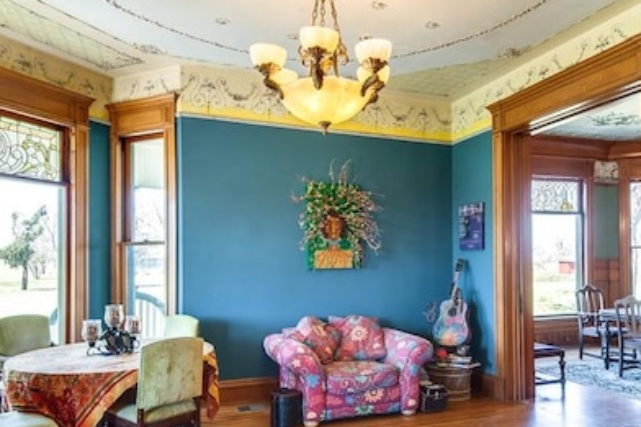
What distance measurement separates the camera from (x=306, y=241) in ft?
17.6

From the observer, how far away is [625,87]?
3.90m

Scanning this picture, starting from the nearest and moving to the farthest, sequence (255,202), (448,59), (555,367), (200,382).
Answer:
1. (200,382)
2. (448,59)
3. (255,202)
4. (555,367)

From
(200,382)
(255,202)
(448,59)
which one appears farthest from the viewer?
(255,202)

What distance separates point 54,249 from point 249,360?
2142 millimetres

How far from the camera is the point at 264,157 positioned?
17.7ft

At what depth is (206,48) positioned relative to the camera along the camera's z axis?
4399mm

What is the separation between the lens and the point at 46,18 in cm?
418

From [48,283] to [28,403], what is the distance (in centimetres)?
207

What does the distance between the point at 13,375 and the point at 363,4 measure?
3204mm

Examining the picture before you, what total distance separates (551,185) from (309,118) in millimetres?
6189

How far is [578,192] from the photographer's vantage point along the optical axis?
812cm

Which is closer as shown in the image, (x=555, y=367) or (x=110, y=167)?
(x=110, y=167)

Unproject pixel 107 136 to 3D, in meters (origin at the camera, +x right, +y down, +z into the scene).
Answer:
(-2.16, -0.76, 5.48)

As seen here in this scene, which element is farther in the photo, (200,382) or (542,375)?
(542,375)

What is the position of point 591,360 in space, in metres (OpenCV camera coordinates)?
(3.78, 2.05, 6.88)

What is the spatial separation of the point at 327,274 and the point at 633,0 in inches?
137

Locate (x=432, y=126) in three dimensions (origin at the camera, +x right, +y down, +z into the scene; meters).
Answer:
(1.31, -0.99, 6.04)

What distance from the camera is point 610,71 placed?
4005 millimetres

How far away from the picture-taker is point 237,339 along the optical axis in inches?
201

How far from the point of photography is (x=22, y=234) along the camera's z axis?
4.87 meters

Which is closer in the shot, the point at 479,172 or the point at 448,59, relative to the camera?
the point at 448,59

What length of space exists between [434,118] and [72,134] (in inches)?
150
